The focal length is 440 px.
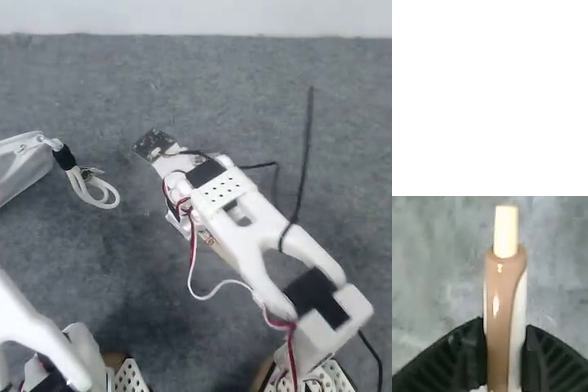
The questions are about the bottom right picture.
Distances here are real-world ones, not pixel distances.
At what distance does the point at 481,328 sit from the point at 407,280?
0.04m

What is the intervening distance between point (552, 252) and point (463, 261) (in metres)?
0.03

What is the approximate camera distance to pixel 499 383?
0.420 ft

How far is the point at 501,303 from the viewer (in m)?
0.12

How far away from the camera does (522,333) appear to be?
12.6cm

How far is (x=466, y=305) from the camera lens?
0.523 feet

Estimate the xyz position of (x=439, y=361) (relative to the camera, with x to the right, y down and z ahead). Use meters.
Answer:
(-0.012, 0.017, 0.114)

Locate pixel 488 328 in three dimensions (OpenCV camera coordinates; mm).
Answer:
(0, 10, 123)

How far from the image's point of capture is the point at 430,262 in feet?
0.51

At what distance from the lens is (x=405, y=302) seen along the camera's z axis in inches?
6.35

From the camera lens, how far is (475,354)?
0.12 meters

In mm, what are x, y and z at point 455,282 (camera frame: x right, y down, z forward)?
(-12, -4, 157)

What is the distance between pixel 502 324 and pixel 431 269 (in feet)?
0.15

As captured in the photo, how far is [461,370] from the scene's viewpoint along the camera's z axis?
11.5 centimetres

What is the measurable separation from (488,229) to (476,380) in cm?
5.3

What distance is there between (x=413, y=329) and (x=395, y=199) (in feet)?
0.16

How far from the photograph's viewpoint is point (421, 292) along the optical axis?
159 millimetres

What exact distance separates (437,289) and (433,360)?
0.05 meters
